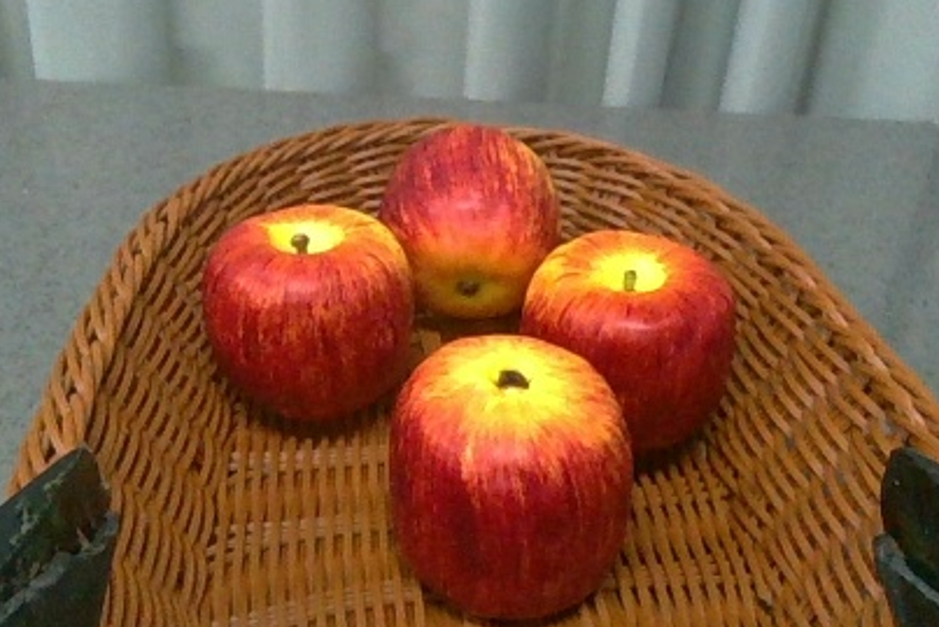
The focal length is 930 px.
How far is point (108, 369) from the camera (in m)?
0.266
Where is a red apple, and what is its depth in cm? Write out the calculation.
Position in the image: (634, 301)
Endpoints: (570, 243), (715, 404)
Size in the image = √((715 − 570)² + (404 − 243)²) = 217 px
Real size ≈ 6.8 cm
Depth = focal length × real size / size in the image = 930 × 6.8 / 217 = 29.1 cm
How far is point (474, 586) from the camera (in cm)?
24.4
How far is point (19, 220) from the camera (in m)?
0.471
